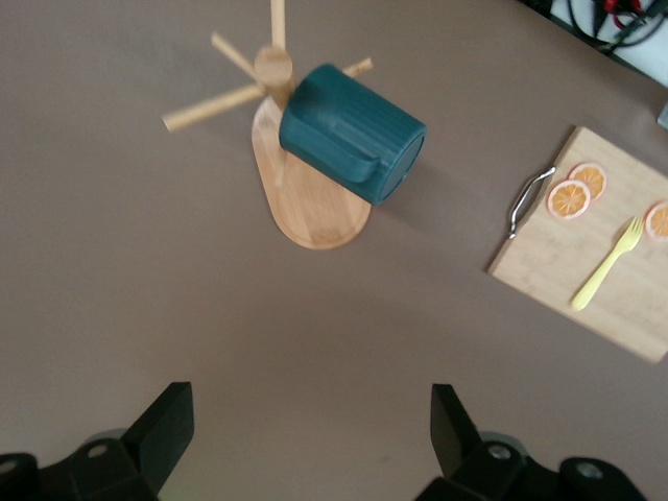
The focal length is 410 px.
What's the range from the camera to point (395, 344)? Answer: The distance from the camera to point (395, 344) is 62.3 centimeters.
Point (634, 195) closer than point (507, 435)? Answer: Yes.
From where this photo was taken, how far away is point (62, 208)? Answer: The camera depth at point (62, 208) is 54.5 centimeters.
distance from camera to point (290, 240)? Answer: In camera coordinates, point (290, 240) has a depth of 57.5 centimeters.
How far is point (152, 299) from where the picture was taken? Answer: Seen from the camera, point (152, 299) lies at a depth of 58.2 centimeters.
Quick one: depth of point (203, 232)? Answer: The camera sees point (203, 232) at a depth of 56.5 centimeters.
